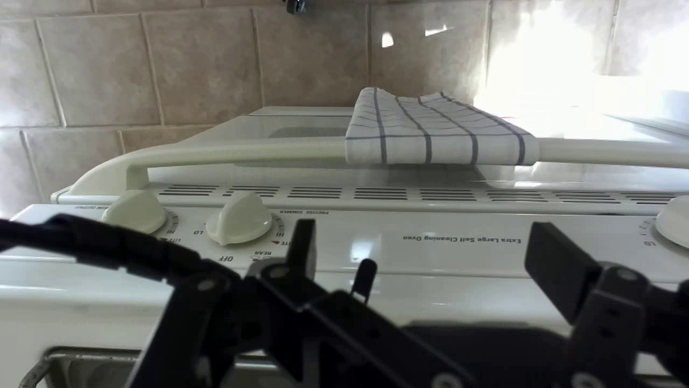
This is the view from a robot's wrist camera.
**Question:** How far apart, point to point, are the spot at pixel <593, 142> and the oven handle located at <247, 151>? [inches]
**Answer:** around 12.2 inches

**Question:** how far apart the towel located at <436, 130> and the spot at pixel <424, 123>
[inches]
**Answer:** around 1.8 inches

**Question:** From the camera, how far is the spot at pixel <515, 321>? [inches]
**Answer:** around 9.2 inches

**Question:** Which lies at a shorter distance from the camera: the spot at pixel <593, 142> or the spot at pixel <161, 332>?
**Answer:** the spot at pixel <161, 332>

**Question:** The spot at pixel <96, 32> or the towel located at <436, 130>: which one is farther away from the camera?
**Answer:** the spot at pixel <96, 32>

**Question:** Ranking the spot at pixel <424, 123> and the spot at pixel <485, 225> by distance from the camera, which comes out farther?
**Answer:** the spot at pixel <424, 123>

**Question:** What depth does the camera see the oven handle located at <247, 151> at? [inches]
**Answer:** around 14.0 inches

